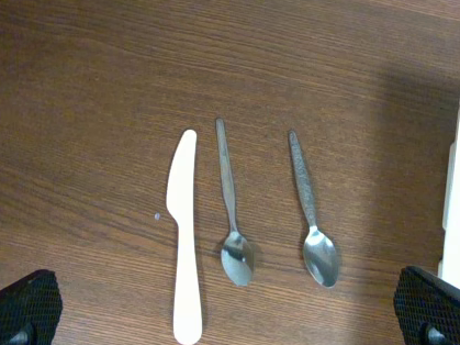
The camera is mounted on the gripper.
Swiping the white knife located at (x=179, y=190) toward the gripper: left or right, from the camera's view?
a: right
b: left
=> a
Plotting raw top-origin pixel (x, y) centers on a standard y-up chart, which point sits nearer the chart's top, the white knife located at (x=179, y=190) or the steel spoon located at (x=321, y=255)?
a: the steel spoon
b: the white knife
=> a
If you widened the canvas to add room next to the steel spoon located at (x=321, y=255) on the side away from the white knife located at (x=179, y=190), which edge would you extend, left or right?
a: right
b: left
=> a
